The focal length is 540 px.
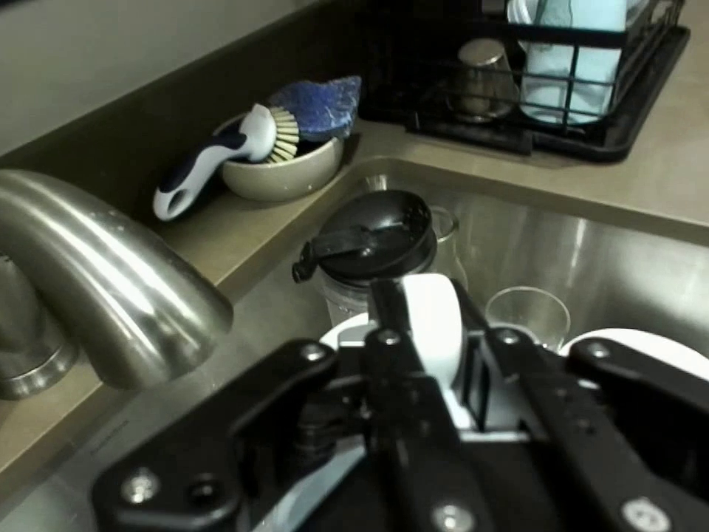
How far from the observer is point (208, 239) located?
1.572ft

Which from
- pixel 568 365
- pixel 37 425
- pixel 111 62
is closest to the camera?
pixel 568 365

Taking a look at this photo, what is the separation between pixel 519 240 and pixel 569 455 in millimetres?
470

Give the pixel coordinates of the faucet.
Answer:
(90, 274)

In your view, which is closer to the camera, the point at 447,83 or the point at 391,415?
the point at 391,415

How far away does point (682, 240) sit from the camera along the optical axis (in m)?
0.446

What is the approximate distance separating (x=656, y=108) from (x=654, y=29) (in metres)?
0.120

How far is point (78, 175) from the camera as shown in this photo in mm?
451

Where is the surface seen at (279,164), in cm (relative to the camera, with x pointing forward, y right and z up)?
(48.1, -6.7, 9.1)

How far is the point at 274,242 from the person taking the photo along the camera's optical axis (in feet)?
1.552

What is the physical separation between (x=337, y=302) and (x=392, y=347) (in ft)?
1.027

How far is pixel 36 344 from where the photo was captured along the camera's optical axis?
0.338 meters

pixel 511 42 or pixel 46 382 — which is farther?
pixel 511 42

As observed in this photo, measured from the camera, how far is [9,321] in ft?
1.040

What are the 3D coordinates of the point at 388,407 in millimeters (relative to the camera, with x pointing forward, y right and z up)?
(96, 6, -25)

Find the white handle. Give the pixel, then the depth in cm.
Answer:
[434,321], 14.4 cm

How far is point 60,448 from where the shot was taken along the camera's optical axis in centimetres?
33.7

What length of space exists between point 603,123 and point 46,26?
494 millimetres

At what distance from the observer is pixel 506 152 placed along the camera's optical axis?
1.784 ft
